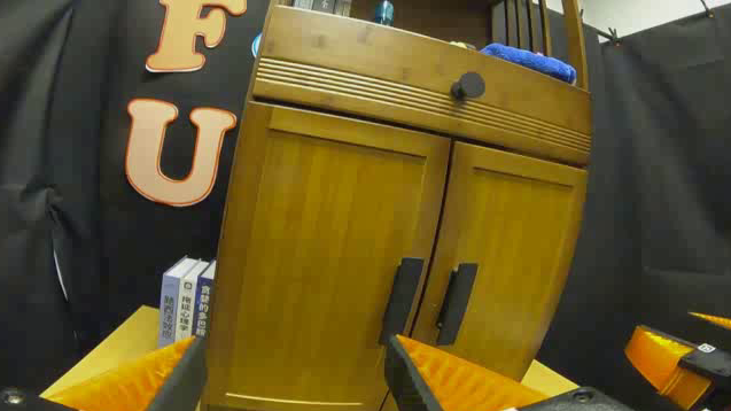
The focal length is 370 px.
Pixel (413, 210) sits 49.0 centimeters from the camera.
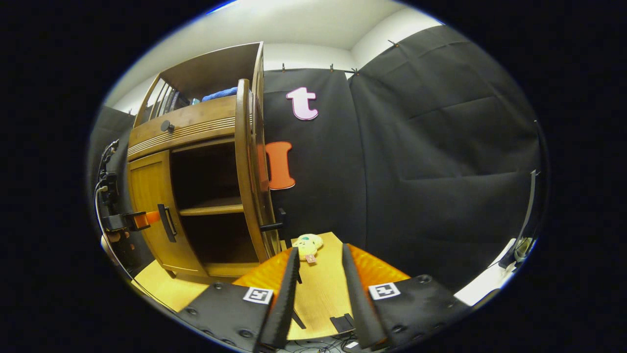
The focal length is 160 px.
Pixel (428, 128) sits 60.2 centimeters from the camera.
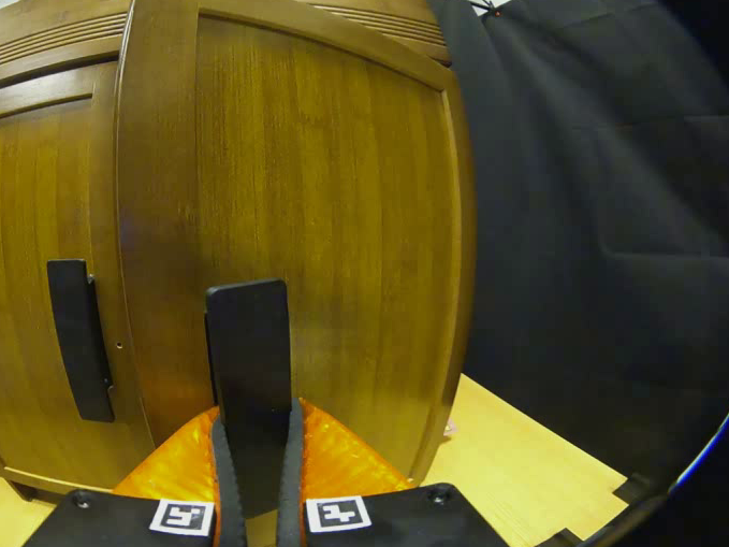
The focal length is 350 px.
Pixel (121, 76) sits 8.9 centimeters from the camera.
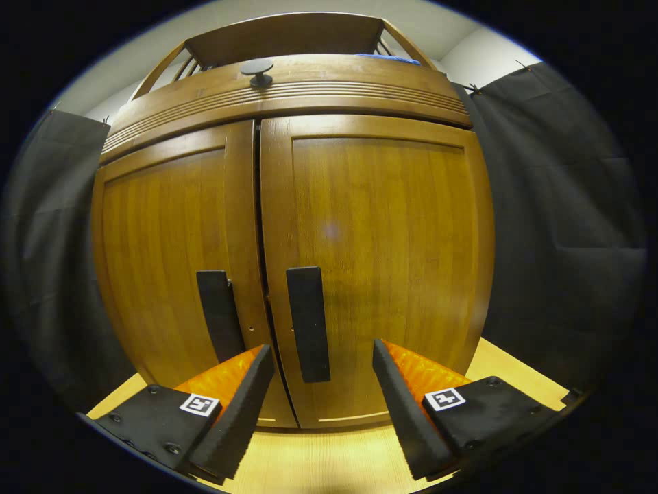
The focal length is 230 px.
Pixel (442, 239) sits 22.5 centimeters from the camera.
